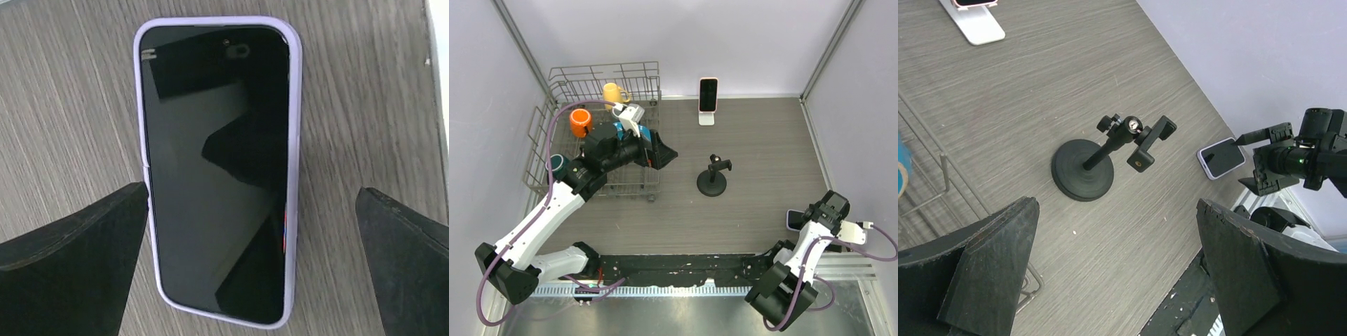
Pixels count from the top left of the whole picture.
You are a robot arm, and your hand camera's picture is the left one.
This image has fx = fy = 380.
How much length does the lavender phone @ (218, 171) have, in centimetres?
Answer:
Best guess, 15.3cm.
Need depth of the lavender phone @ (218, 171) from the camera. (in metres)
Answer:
Estimated at 0.178m.
